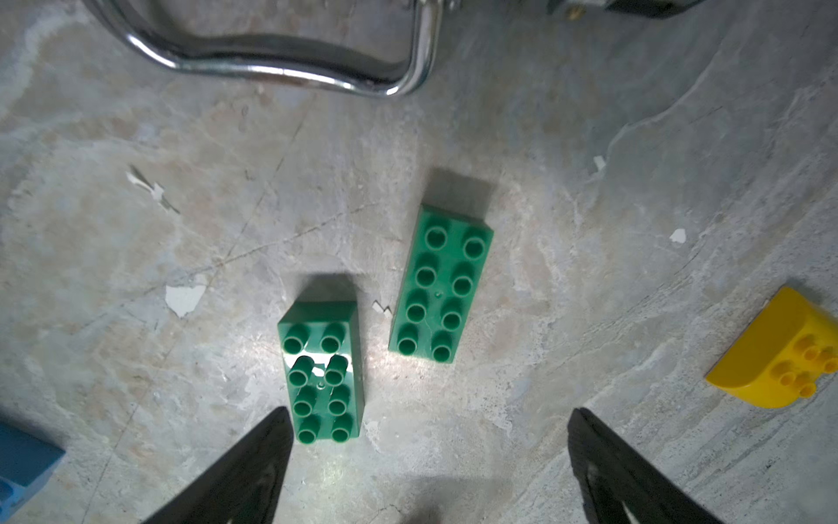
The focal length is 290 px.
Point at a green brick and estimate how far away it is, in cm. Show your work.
Pixel: (452, 239)
Edges: (418, 355), (458, 215)
Apparent size = sqrt((458 - 418)**2 + (355 - 215)**2) = 146 px
Actual size ~ 6.5 cm
Depth = focal length * actual size / apparent size = 290 * 6.5 / 146 = 12.9 cm
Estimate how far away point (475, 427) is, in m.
0.18
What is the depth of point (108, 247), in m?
0.14
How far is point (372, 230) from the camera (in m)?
0.14
